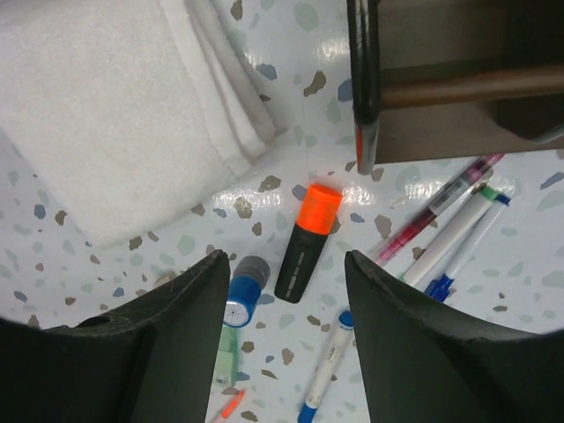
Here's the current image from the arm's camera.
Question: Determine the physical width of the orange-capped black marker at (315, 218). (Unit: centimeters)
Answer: ~2.7 centimeters

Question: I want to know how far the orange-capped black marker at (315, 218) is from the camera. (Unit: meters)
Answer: ~0.256 meters

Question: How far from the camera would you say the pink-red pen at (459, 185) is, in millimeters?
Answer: ~241 millimeters

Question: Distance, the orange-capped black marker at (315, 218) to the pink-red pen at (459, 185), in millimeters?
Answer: ~103 millimeters

